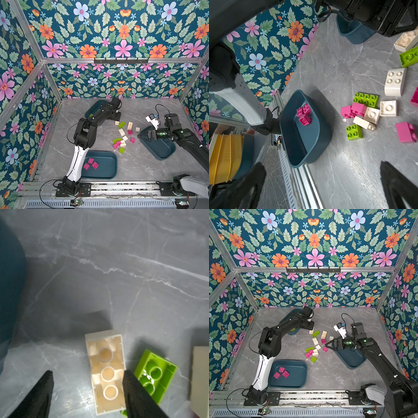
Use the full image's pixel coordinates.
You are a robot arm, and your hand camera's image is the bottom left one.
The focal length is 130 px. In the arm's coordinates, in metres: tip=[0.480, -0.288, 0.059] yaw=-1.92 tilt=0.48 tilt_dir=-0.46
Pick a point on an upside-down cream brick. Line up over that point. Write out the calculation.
Upside-down cream brick: at (106, 373)
Where the gripper would land: (86, 358)
Offset right in the image: about 0.017 m
Offset up in the image: about -0.005 m
Image right, in the arm's axes = (cos(yaw), sin(yaw)) = (cos(-1.92), sin(-1.92)) = (-0.342, -0.940)
Image up, in the arm's axes = (-sin(yaw), cos(yaw)) = (0.940, -0.342)
Move = offset right * image right + offset up * image up = 0.017 * (-0.342, -0.940) + (-0.005) * (0.940, -0.342) = (-0.011, -0.014) m
Target = tip + move = (0.480, -0.288) + (-0.011, -0.014) = (0.469, -0.302) m
Distance to move = sqrt((-0.011)^2 + (-0.014)^2) = 0.018 m
Lined up before moving (within 0.02 m)? 0.018 < 0.02, so yes
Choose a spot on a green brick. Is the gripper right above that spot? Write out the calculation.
Green brick: at (154, 373)
Where the gripper would land: (86, 358)
Offset right in the image: about 0.068 m
Offset up in the image: about -0.012 m
Image right, in the arm's axes = (cos(yaw), sin(yaw)) = (cos(-1.92), sin(-1.92)) = (-0.342, -0.940)
Image up, in the arm's axes = (-sin(yaw), cos(yaw)) = (0.940, -0.342)
Move = offset right * image right + offset up * image up = 0.068 * (-0.342, -0.940) + (-0.012) * (0.940, -0.342) = (-0.035, -0.060) m
Target = tip + move = (0.480, -0.288) + (-0.035, -0.060) = (0.445, -0.348) m
Distance to move = sqrt((-0.035)^2 + (-0.060)^2) = 0.069 m
Lined up (within 0.02 m)? 0.069 >= 0.02, so no
